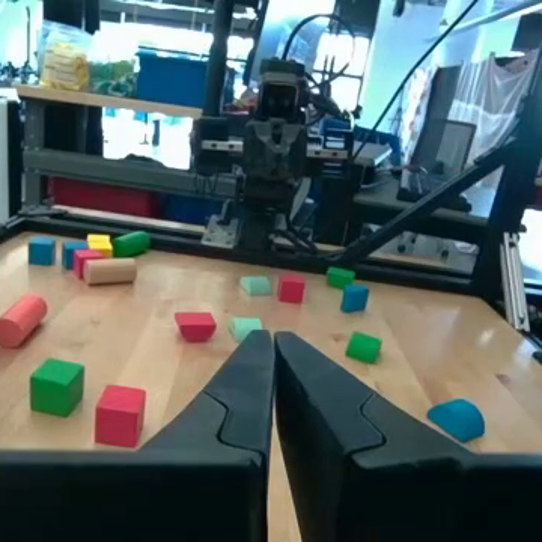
[INFO] wrist-cam vertical offset from the gripper axis to the red cube at x=121, y=407: down 14.6 centimetres
[INFO] fingertip offset to the green cube at x=57, y=381: left 13.5 centimetres, down 14.0 centimetres and forward 21.3 centimetres
[INFO] finger-to-red cylinder gap: 38.4 centimetres
[INFO] required lateral move for the red cube at x=121, y=407: left
